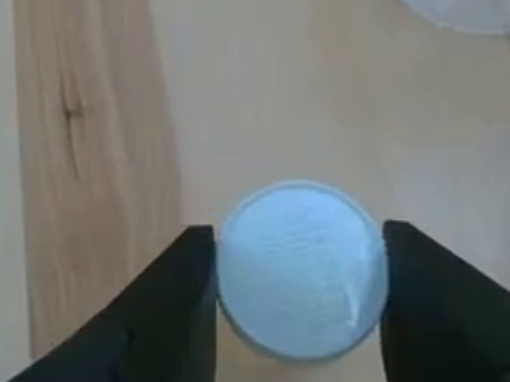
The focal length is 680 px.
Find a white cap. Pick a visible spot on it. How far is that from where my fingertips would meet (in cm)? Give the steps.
Where the fingertips would meet: at (277, 251), depth ≈ 10.9 cm
White cap: at (303, 269), depth ≈ 9.6 cm
Forward = object depth - fingertip depth = 9.6 - 10.9 = -1.3 cm
Right of the fingertips ≈ 0.2 cm
Down from the fingertips ≈ 0.0 cm
Straight-line distance = sqrt(forward^2 + right^2 + down^2) = sqrt((-1.3)^2 + 0.2^2 + 0.0^2) = 1.3 cm
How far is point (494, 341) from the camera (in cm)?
6.7
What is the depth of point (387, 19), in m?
0.182
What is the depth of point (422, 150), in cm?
16.8
